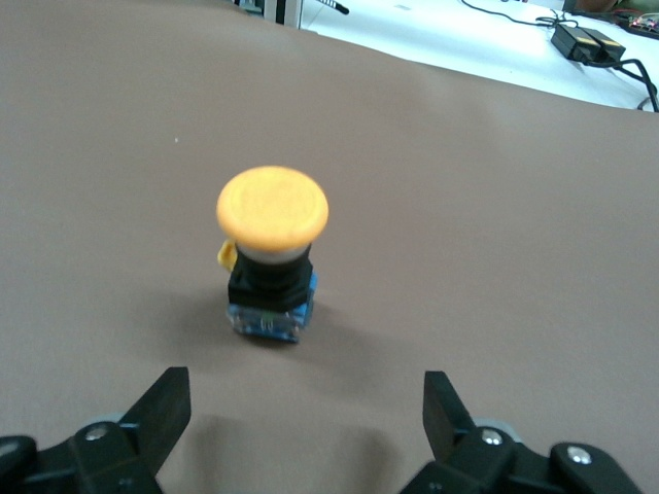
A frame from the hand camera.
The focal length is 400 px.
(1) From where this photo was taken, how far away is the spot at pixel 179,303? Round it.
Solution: About 0.19 meters.
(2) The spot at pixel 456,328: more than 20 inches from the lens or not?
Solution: no
